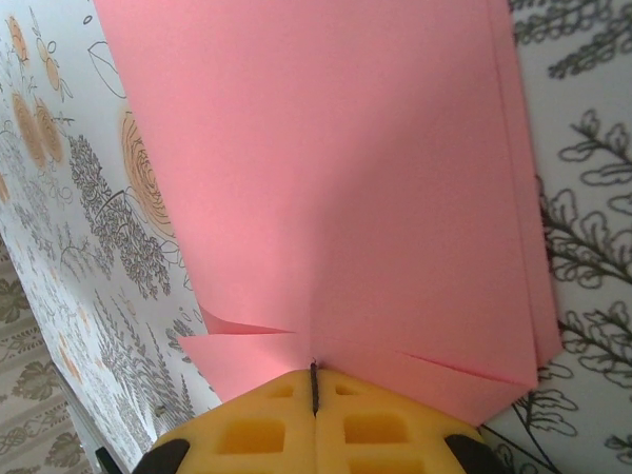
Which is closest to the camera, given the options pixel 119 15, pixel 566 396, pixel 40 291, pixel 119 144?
pixel 566 396

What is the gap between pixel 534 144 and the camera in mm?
46

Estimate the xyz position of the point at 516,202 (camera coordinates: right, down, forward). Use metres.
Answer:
(0.024, -0.004, 0.049)

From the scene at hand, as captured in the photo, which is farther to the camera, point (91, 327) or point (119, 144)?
point (91, 327)

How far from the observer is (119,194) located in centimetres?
14.8

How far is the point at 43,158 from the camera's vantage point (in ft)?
0.699

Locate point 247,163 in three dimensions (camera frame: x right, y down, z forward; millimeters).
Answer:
(-14, -15, 84)

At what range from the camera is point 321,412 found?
0.231 feet

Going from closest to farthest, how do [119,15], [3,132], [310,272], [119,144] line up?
[310,272] → [119,15] → [119,144] → [3,132]

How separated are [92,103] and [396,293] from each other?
126 mm

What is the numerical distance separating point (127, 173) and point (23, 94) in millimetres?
115

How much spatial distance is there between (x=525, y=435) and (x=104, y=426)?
0.458m

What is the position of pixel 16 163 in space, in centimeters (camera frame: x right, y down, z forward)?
(-20.4, -5.0, 27.4)

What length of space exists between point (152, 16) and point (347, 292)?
2.93 inches

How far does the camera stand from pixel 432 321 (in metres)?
0.064

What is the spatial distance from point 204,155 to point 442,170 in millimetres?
59

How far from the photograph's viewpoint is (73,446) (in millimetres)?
682

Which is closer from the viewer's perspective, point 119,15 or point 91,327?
point 119,15

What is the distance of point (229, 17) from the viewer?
0.073 m

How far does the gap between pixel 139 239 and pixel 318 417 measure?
0.107 metres

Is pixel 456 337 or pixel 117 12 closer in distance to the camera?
pixel 456 337

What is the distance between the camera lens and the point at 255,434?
0.071 meters

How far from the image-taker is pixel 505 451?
0.064 meters
